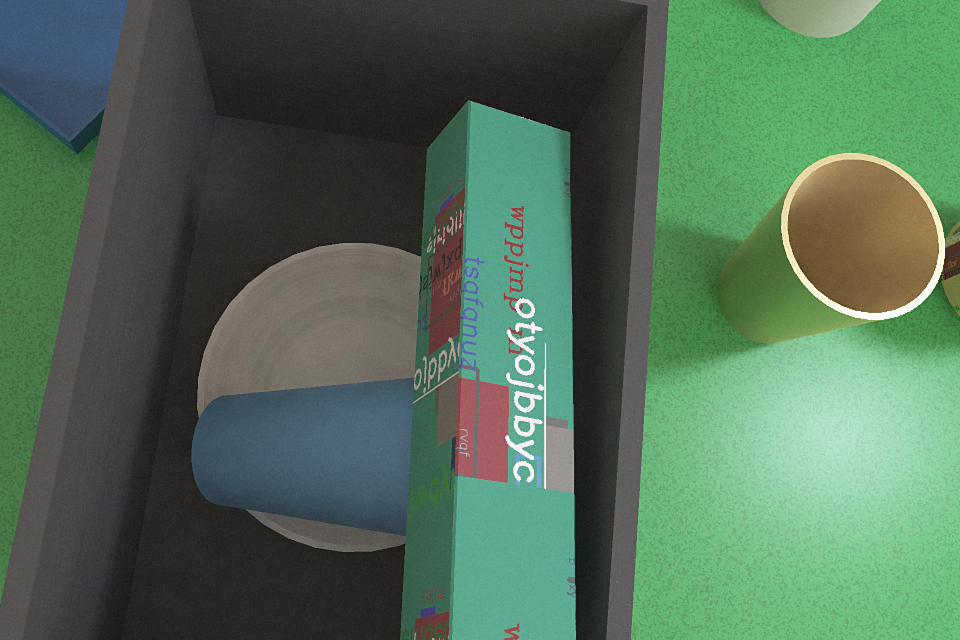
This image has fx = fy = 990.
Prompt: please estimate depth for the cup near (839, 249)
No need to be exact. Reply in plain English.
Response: It's 52 cm away.

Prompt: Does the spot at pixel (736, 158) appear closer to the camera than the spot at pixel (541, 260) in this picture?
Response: no

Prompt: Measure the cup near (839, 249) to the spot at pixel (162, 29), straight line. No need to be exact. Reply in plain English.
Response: I'd say 35 cm.

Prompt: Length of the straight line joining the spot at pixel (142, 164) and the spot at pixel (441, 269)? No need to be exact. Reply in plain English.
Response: approx 12 cm

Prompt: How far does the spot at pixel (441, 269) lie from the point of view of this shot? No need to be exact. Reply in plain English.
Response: The depth is 38 cm.

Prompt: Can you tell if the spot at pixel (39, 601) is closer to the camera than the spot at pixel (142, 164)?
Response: yes

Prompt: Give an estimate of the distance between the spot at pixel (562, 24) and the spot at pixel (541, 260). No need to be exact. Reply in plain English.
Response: roughly 11 cm

